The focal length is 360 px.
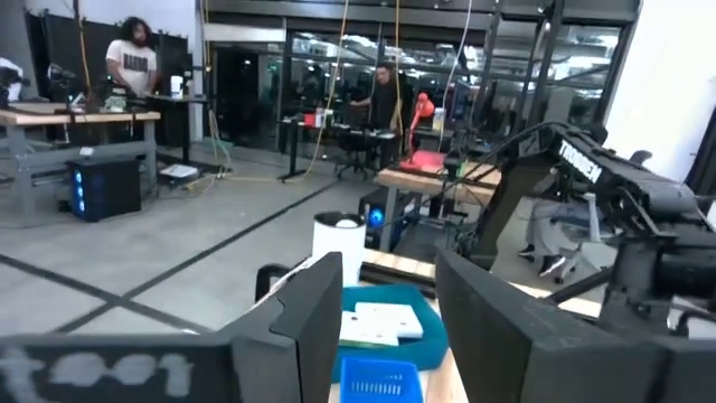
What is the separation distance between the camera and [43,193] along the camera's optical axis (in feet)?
11.076

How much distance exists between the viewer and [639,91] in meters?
3.420

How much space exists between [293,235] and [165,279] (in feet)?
3.739

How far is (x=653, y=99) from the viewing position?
3.282 m

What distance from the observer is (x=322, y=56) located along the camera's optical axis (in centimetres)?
514.7

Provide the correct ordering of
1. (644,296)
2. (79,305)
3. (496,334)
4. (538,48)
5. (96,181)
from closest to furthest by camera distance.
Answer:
1. (496,334)
2. (644,296)
3. (79,305)
4. (96,181)
5. (538,48)

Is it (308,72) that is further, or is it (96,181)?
(308,72)

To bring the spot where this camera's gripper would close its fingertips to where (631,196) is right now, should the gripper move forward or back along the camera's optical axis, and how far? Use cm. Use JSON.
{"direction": "forward", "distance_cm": 28.5}

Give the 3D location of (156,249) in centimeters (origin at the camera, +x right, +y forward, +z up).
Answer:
(-152.6, 268.8, -32.9)

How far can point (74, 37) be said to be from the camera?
136.47 inches

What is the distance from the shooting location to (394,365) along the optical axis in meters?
0.552

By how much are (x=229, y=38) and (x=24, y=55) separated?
8.062 feet

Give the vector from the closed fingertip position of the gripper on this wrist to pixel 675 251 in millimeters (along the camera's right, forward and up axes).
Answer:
(302, 246, -27)

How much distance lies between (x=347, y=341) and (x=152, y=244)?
263.5 centimetres

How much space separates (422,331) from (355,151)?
4277 mm

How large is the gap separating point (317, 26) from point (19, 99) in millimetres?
3478

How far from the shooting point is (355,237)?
71.5cm

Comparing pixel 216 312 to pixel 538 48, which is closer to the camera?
pixel 216 312

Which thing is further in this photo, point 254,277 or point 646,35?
point 646,35

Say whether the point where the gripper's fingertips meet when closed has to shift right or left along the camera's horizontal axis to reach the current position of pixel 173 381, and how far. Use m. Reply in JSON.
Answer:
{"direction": "left", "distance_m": 0.029}

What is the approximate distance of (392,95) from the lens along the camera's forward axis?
4.437 meters

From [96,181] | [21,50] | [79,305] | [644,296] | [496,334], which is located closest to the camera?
[496,334]

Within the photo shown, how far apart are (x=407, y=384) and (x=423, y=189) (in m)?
1.653

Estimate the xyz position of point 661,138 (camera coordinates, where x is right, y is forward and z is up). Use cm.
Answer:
(270.1, 321.3, 59.8)

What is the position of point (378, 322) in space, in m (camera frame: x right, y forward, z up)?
(0.035, 0.687, -0.224)

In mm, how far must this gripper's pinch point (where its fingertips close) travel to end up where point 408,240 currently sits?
2753

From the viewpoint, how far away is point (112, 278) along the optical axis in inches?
89.01
